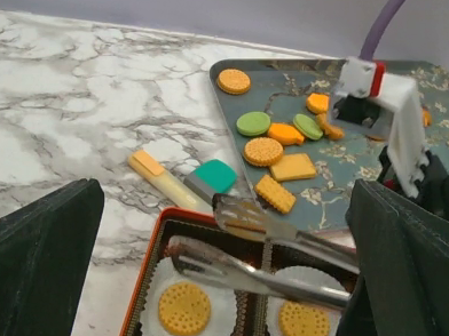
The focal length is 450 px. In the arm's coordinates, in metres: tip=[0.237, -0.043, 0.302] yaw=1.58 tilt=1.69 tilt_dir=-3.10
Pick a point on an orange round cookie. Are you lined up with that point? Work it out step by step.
Orange round cookie: pixel (262, 151)
Going straight down, the gripper lands: below the picture
Gap right in the picture ~ 0.089 m
Gap up in the picture ~ 0.293 m
Picture right, in the arm's axes = (cos(yaw), sin(yaw)) = (cos(1.58), sin(1.58)) = (-0.009, 1.000)
Picture up, in the arm's axes = (-sin(yaw), cos(yaw)) = (-1.000, -0.009)
Move = gap right * picture right + gap up * picture up = 0.089 * (-0.009, 1.000) + 0.293 * (-1.000, -0.009) = (-0.294, 0.086) m
Goal = tip + move = (0.237, -0.043) + (-0.294, 0.086) = (-0.057, 0.043) m
Length of the move = sqrt((-0.294)**2 + 0.086**2) = 0.306 m
Lined up (within 0.02 m)? 0.306 >= 0.02, so no
